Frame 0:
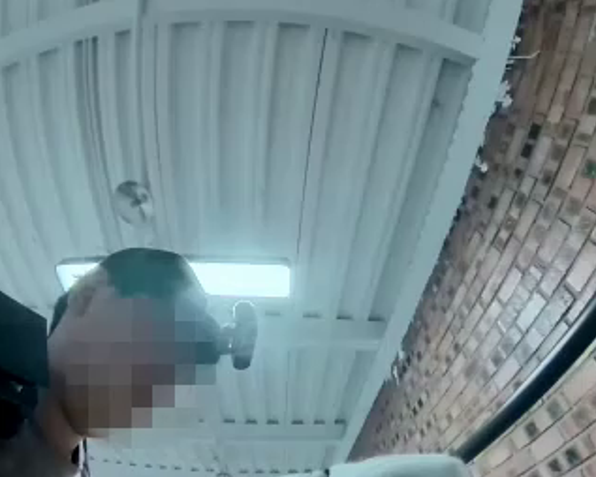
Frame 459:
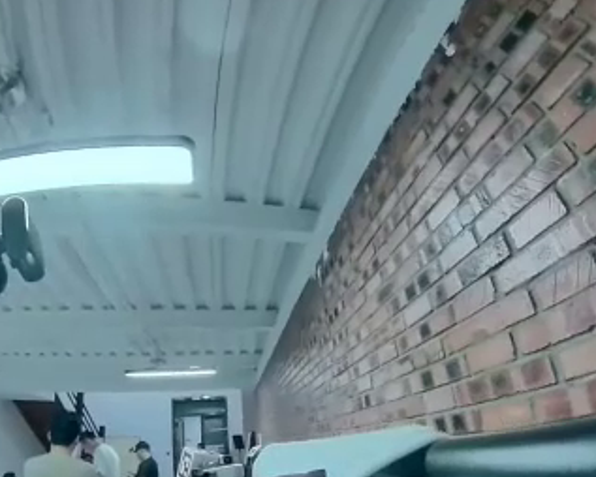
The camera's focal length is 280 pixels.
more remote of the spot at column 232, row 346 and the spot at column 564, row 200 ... the spot at column 232, row 346
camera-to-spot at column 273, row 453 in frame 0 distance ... 2.711 meters
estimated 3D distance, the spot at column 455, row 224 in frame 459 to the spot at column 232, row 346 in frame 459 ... 3.614 meters
